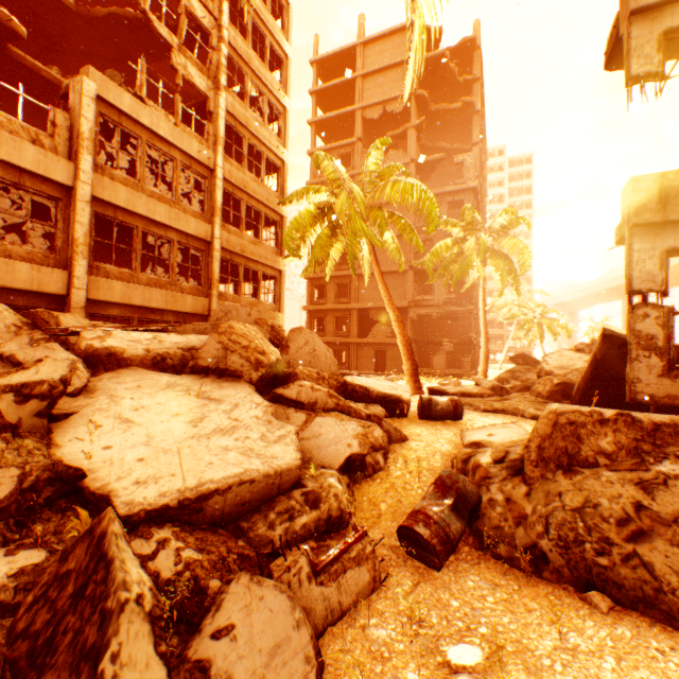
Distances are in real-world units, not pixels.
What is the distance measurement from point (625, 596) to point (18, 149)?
13.4 metres

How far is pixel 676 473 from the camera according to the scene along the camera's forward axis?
3.21m

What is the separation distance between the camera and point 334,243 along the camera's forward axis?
56.4ft

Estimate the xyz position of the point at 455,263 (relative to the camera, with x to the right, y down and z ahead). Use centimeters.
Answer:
(736, -480, 2150)

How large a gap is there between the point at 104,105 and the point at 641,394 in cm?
1470

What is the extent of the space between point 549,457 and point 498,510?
850 millimetres

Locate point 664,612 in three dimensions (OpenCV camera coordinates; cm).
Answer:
(248, 208, 259)

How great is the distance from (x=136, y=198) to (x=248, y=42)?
36.3 ft

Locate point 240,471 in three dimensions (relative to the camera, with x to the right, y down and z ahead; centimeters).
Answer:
(-108, 144, 370)

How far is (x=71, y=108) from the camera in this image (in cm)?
947

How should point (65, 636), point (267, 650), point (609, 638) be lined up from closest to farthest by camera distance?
point (65, 636) < point (267, 650) < point (609, 638)

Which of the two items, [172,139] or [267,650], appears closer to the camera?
[267,650]

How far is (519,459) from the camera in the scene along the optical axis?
13.6 ft

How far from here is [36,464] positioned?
9.90ft

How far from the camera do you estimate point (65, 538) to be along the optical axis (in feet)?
9.66

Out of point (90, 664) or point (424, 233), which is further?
point (424, 233)

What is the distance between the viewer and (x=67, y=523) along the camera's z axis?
305cm

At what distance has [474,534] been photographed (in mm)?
3727

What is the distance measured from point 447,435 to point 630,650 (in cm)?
385

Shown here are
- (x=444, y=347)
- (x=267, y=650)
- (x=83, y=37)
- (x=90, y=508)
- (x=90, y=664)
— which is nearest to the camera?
(x=90, y=664)

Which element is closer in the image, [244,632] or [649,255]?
[244,632]

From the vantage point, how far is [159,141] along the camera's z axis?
39.0ft

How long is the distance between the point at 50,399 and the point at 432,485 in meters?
4.56
